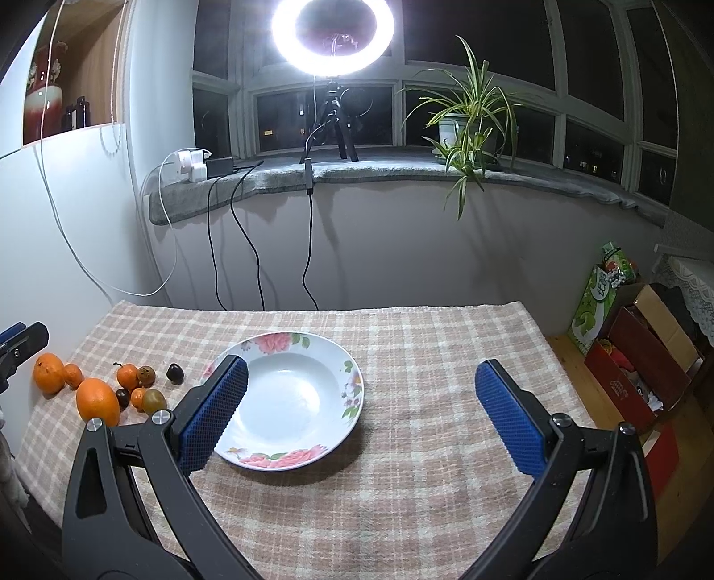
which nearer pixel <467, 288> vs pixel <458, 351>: Pixel <458, 351>
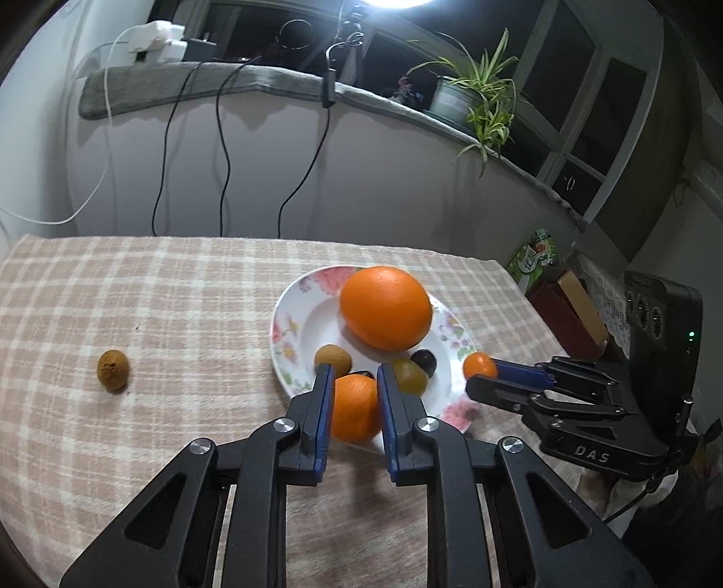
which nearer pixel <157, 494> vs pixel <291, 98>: Pixel <157, 494>
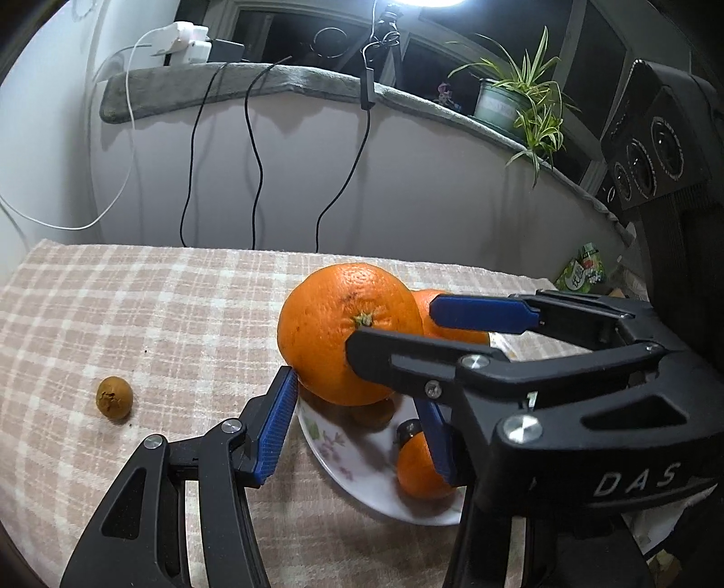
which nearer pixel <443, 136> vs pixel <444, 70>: Pixel <443, 136>
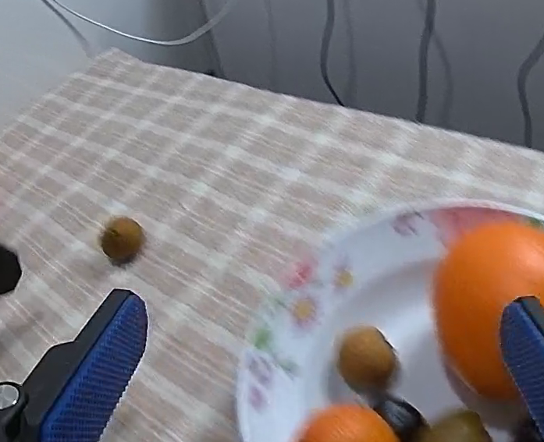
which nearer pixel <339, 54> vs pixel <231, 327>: Pixel <231, 327>
